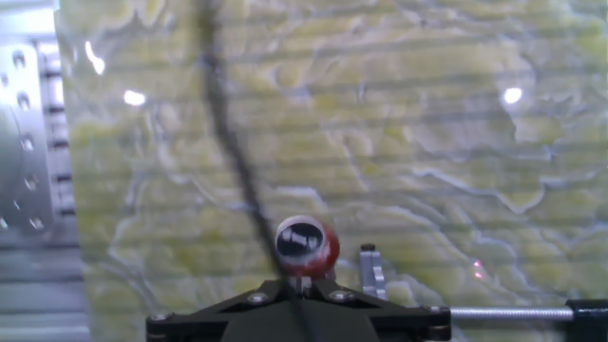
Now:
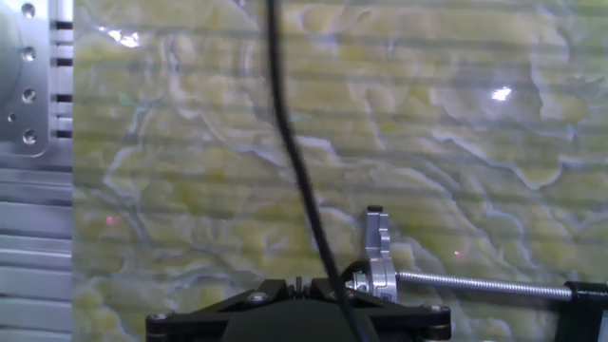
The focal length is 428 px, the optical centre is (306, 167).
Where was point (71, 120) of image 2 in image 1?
[73, 198]
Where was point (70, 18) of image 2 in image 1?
[62, 102]
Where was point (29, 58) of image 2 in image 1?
[29, 145]
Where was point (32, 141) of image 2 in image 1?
[39, 223]
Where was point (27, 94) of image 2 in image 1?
[29, 179]
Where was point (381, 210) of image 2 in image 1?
[373, 248]
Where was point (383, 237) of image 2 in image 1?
[377, 276]
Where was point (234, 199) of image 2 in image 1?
[231, 254]
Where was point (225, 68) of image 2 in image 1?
[209, 132]
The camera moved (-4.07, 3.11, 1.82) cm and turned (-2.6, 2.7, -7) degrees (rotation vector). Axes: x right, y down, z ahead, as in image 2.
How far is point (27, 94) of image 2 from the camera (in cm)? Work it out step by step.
Same point in image 1: (29, 179)
Lens distortion: small
With the camera's turn undone = (29, 179) rotated by (2.6, -2.7, 7) degrees = (1, 123)
Parallax in y = 123 − 94 = 29 px
Pixels from centre = 123 − 167 = -44 px
Depth = (focal length × move down − pixels from centre × move ahead) ÷ parallax = (428 × 3.11 − (-44) × 1.82) ÷ 29 = (1331.08 − (-80.08)) ÷ 29 = 1411.16 ÷ 29 = 48.7 cm
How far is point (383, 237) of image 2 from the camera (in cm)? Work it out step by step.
Same point in image 1: (377, 276)
Lens distortion: small
With the camera's turn undone = (377, 276) rotated by (2.6, -2.7, 7) degrees = (343, 261)
Parallax in x = 343 − 383 = -40 px
Pixels from centre = 343 − 306 = 37 px
Depth = (focal length × move right − pixels from centre × move ahead) ÷ parallax = (428 × (-4.07) − 37 × 1.82) ÷ (-40) = (-1741.96 − 67.34) ÷ (-40) = -1809.3 ÷ (-40) = 45.2 cm
